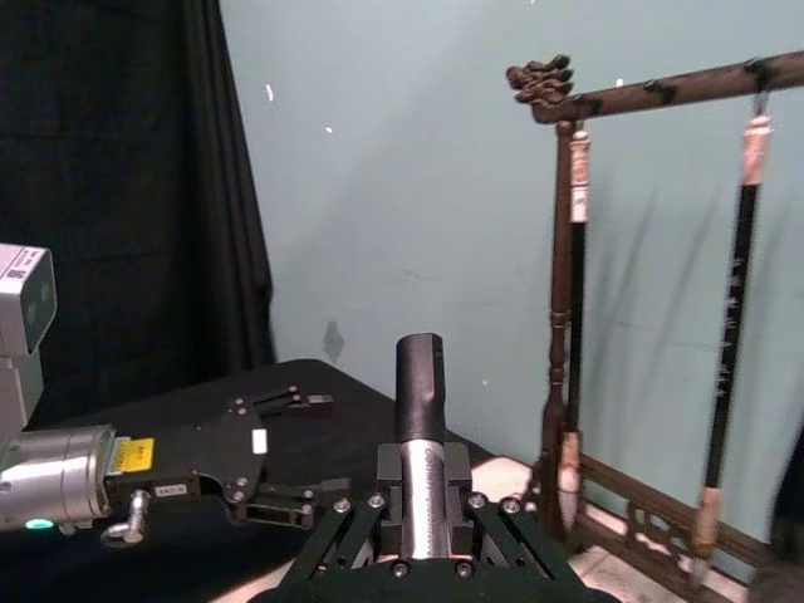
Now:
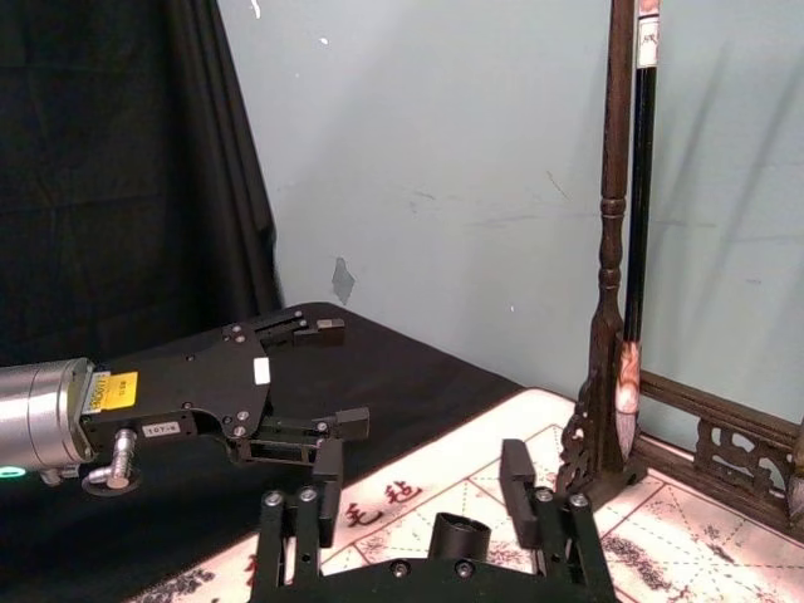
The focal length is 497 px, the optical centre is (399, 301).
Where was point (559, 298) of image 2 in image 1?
[525, 377]
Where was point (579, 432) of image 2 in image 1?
[531, 506]
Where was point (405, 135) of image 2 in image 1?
[396, 219]
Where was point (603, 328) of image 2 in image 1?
[551, 417]
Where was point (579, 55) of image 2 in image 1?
[544, 176]
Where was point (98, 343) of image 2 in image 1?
[99, 389]
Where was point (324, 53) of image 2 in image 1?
[329, 140]
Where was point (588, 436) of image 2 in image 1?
[539, 509]
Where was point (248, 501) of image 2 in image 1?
[236, 555]
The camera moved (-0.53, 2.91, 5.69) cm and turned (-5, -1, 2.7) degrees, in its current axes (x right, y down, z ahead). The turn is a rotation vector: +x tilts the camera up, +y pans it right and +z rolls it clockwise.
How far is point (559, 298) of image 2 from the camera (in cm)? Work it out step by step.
Match in image 1: (525, 377)
Lens distortion: small
Without the rotation = (525, 377) rotated by (5, 1, -2.7) degrees = (536, 327)
Disparity in y = 327 - 298 = 29 px
Pixels from centre = 327 - 301 = 26 px
Depth = (focal length * move down - pixels from centre * move ahead) / disparity = (497 * 2.91 - 26 * 5.69) / 29 = (1446.27 - 147.94) / 29 = 1298.33 / 29 = 44.8 cm
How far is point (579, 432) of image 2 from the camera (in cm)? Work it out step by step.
Match in image 1: (531, 506)
Lens distortion: small
Without the rotation = (531, 506) rotated by (5, 1, -2.7) degrees = (544, 451)
Disparity in x = 544 - 579 = -35 px
Pixels from centre = 544 - 399 = 145 px
Depth = (focal length * move right - pixels from centre * move ahead) / disparity = (497 * (-0.53) - 145 * 5.69) / (-35) = (-263.41 - 825.05) / (-35) = -1088.46 / (-35) = 31.1 cm
